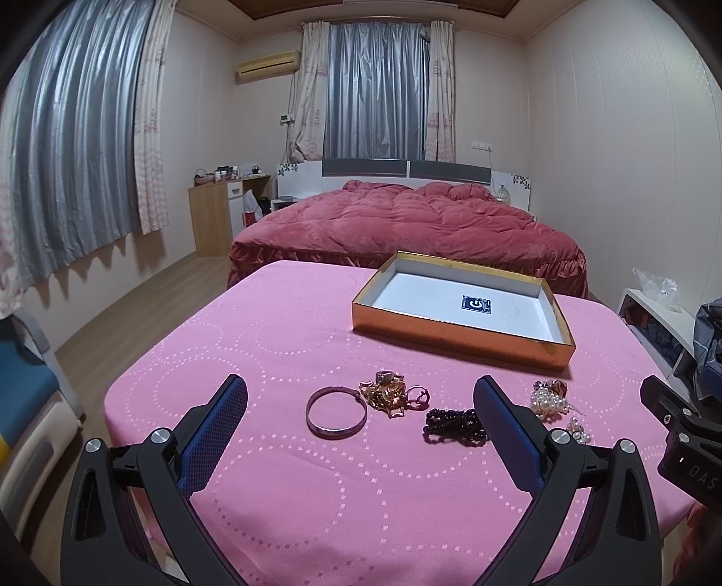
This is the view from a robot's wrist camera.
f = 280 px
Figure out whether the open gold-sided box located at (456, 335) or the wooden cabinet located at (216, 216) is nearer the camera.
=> open gold-sided box
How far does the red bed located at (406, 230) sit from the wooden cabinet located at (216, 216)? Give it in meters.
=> 1.86
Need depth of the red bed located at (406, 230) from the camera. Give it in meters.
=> 1.00
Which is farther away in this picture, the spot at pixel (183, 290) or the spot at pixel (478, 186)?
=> spot at pixel (478, 186)
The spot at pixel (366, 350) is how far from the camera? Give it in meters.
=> 0.29
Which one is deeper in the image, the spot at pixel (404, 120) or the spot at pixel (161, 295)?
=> spot at pixel (404, 120)
